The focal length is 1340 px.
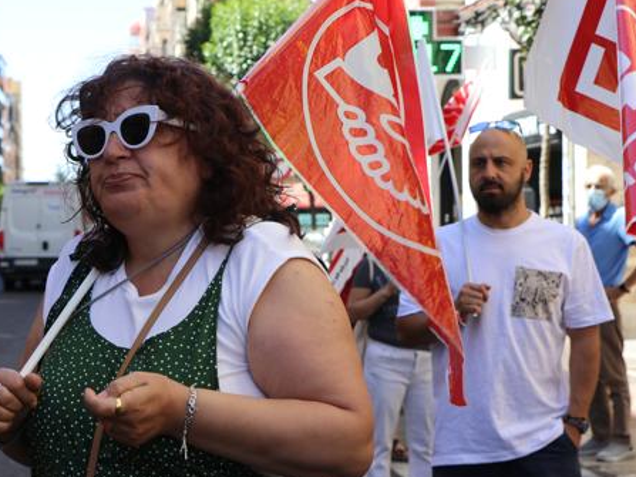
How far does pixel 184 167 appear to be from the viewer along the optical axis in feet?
8.30

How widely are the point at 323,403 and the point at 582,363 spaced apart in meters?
2.58

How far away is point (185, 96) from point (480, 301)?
215cm

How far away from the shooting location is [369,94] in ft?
13.3

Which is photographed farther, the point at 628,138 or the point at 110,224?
the point at 628,138

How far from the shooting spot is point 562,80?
15.2 ft

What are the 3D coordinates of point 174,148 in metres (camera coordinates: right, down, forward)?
(-0.27, -0.17, 2.52)

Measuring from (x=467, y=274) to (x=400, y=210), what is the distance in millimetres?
738

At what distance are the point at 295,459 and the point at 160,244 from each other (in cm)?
54

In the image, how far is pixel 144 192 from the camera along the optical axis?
98.1 inches

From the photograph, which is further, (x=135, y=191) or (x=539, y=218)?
(x=539, y=218)

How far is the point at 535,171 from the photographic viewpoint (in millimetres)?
20987

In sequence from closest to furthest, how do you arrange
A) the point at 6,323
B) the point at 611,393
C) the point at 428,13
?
the point at 611,393
the point at 428,13
the point at 6,323

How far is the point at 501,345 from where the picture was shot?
451 centimetres

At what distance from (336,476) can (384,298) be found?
4988mm

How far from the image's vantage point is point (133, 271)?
2587 millimetres

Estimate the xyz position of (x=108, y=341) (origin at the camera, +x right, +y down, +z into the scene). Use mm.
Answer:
(-380, 186, 2427)

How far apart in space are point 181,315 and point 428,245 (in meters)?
1.71

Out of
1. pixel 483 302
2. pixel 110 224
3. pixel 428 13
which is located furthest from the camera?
pixel 428 13

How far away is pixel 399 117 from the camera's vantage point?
4.11m

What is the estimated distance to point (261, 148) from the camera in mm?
2678

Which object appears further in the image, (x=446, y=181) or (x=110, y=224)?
(x=446, y=181)

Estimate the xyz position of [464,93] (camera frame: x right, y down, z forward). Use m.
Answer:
(0.83, -0.82, 7.60)
